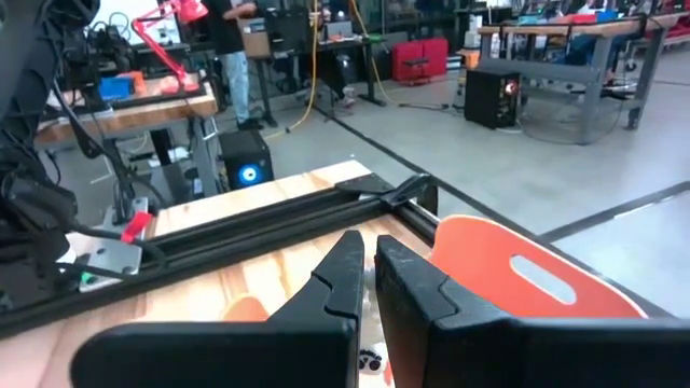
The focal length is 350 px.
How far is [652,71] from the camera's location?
2614mm

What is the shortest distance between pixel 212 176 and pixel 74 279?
1.09 meters

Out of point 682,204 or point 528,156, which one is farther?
point 528,156

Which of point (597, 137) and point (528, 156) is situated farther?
point (597, 137)

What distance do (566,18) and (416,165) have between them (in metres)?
1.71

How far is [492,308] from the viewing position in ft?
0.21

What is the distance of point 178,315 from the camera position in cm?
31.5

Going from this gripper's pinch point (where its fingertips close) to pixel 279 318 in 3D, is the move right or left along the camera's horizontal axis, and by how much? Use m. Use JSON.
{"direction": "left", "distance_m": 0.021}

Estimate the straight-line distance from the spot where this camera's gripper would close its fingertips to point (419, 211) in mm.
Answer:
298

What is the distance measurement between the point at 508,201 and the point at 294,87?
305.5 cm

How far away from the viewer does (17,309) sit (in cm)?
31.1

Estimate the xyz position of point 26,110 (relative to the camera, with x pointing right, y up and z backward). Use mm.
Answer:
(-290, 76, -318)

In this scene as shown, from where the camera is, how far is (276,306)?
0.31 metres

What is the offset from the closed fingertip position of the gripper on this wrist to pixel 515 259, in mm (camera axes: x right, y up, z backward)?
(112, -28, -138)

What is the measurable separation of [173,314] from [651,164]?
9.602ft

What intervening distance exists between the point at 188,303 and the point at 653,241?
6.627ft

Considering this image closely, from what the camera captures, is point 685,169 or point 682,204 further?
point 685,169

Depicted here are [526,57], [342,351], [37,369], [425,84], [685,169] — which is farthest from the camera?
[425,84]

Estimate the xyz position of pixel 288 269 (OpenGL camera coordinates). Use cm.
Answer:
(-5.5, -7.8, -35.7)

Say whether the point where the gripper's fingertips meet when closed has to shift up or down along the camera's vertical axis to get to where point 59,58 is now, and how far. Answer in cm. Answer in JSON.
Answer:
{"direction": "up", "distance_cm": 15.9}

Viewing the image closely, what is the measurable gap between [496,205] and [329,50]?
2.70 meters

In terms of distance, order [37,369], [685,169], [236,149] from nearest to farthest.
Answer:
1. [37,369]
2. [236,149]
3. [685,169]

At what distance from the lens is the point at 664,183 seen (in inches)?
79.83

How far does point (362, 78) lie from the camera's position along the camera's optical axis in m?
4.61

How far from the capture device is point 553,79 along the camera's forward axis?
2844mm

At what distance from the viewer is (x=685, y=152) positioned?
235.2 cm

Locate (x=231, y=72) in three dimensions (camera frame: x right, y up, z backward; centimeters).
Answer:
(-108.3, 116.9, -339.9)
